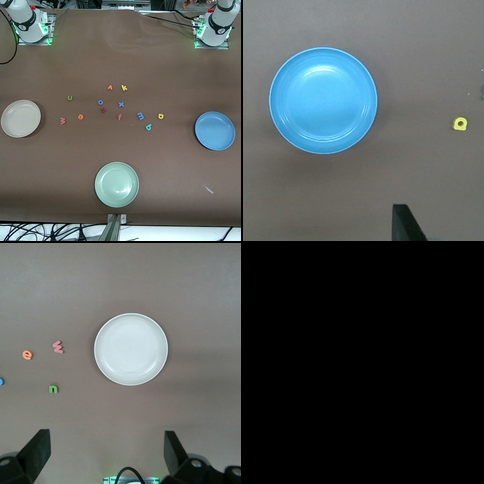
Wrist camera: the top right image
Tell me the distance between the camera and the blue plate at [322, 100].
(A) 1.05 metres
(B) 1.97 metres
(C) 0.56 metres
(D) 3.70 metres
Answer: (C) 0.56 metres
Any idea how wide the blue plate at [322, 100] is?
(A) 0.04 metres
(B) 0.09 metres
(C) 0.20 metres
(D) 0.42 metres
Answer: (C) 0.20 metres
